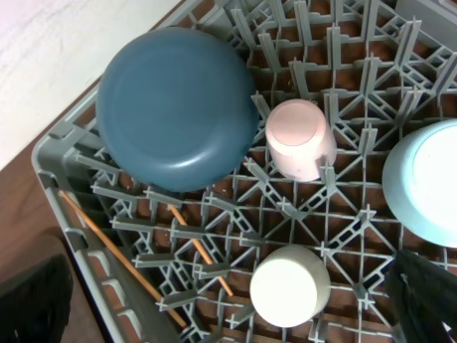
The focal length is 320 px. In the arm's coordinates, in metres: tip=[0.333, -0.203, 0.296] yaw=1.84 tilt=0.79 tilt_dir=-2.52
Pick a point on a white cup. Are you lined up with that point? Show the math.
White cup: at (288, 287)
Going straight down, the gripper lands at: (302, 268)
Offset right in the picture ≈ -0.013 m
Offset up in the picture ≈ -0.016 m
Picture right, in the arm's axes = (cos(yaw), sin(yaw)) = (cos(1.84), sin(1.84)) = (-0.266, 0.964)
Picture up, in the arm's axes = (-sin(yaw), cos(yaw)) = (-0.964, -0.266)
Move = offset right · picture right + offset up · picture up = -0.013 · (-0.266, 0.964) + (-0.016) · (-0.964, -0.266) = (0.019, -0.008) m
Target = tip + move = (0.333, -0.203) + (0.019, -0.008) = (0.352, -0.211) m
Distance to move = √(0.019² + (-0.008)²) = 0.021 m
Lined up (within 0.02 m)? 0.021 ≥ 0.02, so no
